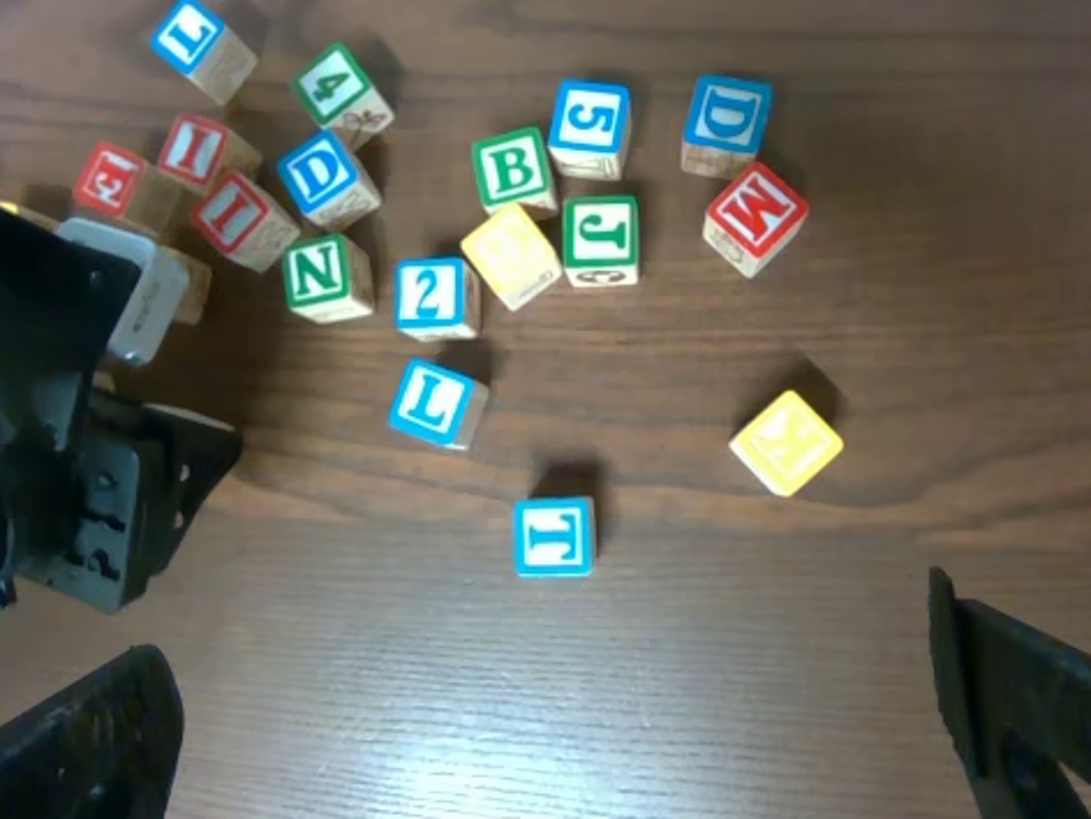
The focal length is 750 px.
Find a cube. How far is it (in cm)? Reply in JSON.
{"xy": [731, 102], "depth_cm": 30.4}
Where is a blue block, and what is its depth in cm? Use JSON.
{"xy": [551, 519], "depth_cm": 30.2}
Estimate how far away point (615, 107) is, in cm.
31.2
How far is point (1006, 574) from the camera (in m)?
0.300
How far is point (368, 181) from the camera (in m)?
0.350
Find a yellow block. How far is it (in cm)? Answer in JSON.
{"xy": [509, 253], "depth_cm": 31.5}
